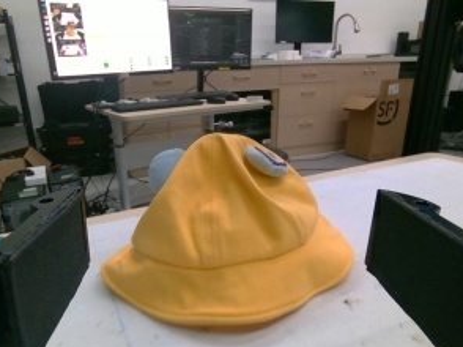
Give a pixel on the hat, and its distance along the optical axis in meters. (230, 227), 0.266 m
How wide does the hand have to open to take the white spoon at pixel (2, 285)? white spoon not found
